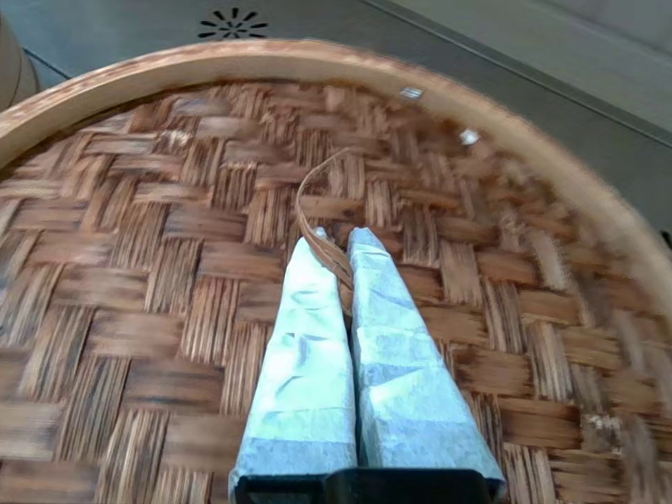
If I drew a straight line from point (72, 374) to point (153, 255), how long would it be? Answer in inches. 1.6 in
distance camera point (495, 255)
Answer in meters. 0.159 m
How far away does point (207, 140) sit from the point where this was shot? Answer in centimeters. 16.5 cm
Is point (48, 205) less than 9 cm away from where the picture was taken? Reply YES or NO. NO
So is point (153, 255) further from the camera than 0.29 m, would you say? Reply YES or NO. NO
